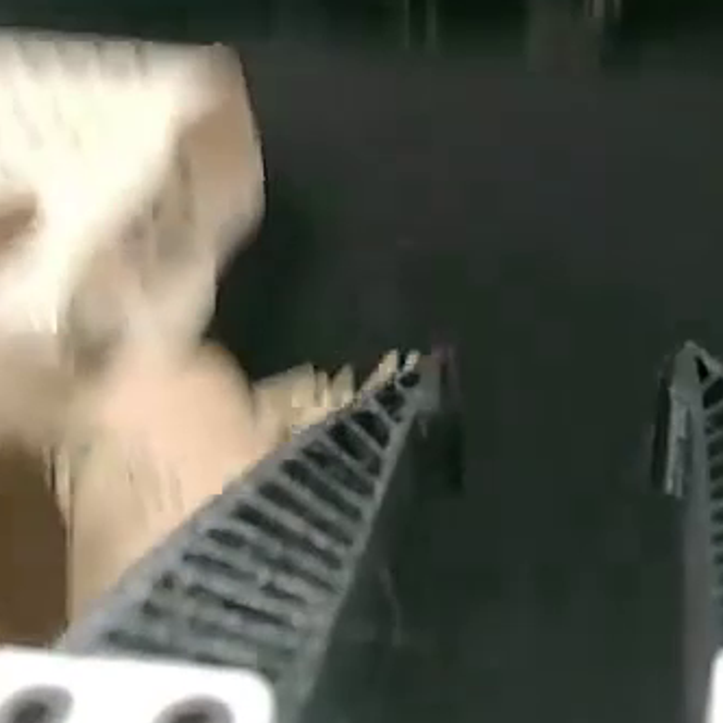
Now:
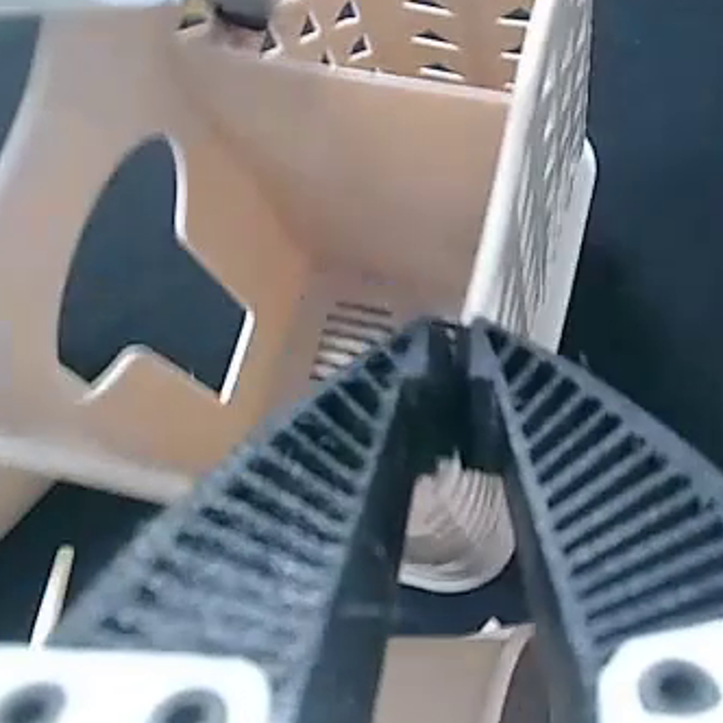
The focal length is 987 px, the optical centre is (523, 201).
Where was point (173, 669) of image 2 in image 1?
on the gripper
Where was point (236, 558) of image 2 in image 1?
on the gripper
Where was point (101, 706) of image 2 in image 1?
on the gripper
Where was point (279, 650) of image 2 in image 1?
on the gripper
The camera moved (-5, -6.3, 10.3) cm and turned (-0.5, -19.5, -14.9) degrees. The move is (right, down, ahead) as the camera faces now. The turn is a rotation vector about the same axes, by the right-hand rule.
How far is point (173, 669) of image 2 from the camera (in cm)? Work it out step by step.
Same point in image 1: it moves with the camera, so can't triangulate
Depth ~ 7.6 cm
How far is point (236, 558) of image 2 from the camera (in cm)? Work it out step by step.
Same point in image 1: it moves with the camera, so can't triangulate
Depth ~ 9.0 cm
